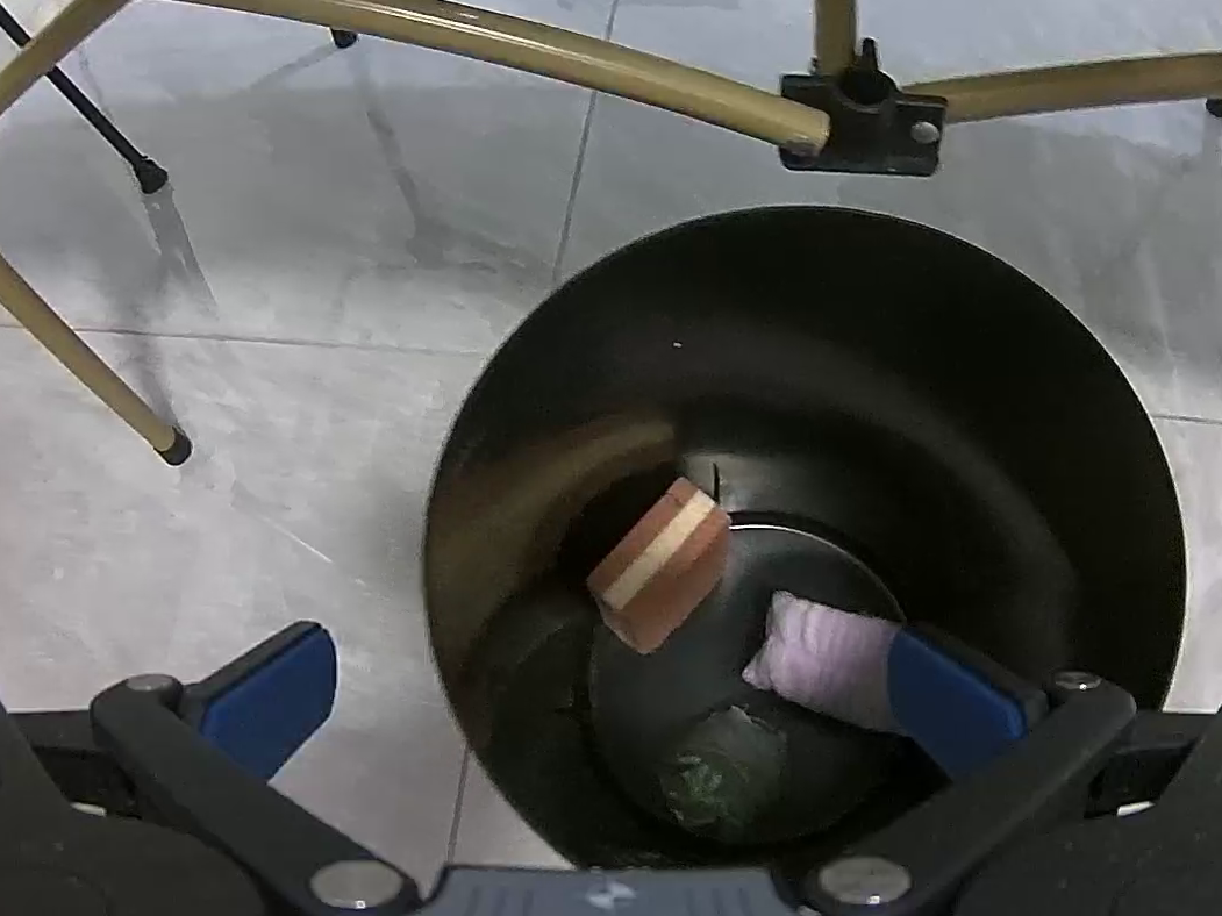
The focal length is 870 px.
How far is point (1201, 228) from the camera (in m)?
0.572
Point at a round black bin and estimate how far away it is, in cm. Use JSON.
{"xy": [1062, 386], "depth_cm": 25.5}
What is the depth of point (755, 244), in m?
0.277
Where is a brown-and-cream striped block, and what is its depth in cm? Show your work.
Position in the image: (659, 565)
Edges: (609, 627), (720, 507)
Apparent size = √((720 − 609)² + (627 − 507)²) = 163 px
True size ≈ 7.7 cm
Distance from the camera = focal length × true size ÷ apparent size = 870 × 7.7 ÷ 163 = 41.1 cm
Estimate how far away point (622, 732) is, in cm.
43.8
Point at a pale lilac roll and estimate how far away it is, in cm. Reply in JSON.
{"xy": [822, 648], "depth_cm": 41.9}
